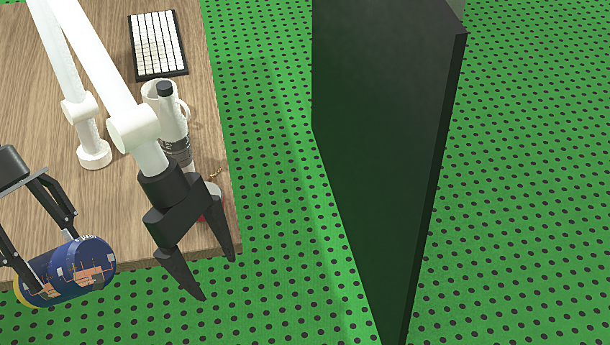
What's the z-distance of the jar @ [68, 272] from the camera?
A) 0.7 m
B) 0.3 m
A
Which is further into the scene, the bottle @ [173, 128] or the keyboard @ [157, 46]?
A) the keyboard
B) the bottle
A
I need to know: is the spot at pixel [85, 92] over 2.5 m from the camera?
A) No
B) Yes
A
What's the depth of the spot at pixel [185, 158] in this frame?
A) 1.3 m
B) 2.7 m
A
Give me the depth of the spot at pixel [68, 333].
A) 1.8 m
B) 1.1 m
A
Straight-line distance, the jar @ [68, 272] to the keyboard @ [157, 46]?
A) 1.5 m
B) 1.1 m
B
